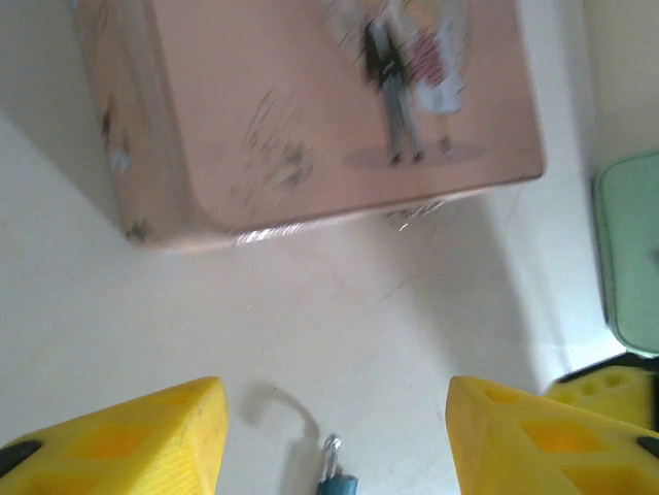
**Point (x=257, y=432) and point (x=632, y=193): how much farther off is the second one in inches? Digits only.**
11.5

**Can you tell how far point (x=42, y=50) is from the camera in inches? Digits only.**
6.6

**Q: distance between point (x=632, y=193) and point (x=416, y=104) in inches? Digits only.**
18.6

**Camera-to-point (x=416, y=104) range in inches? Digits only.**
7.3

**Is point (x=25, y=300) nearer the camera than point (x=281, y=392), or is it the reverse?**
point (x=25, y=300)

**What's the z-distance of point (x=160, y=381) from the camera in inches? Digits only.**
7.4

